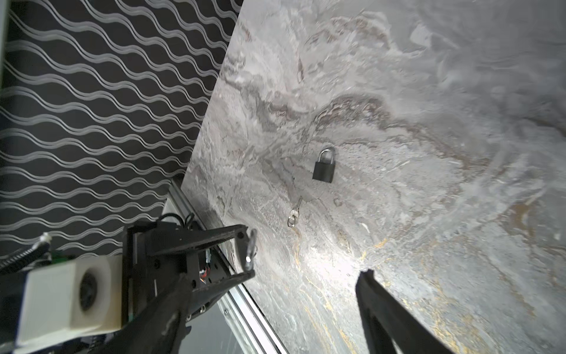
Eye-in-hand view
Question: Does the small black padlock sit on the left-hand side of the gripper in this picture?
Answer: No.

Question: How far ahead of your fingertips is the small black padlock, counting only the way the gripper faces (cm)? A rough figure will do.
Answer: 22

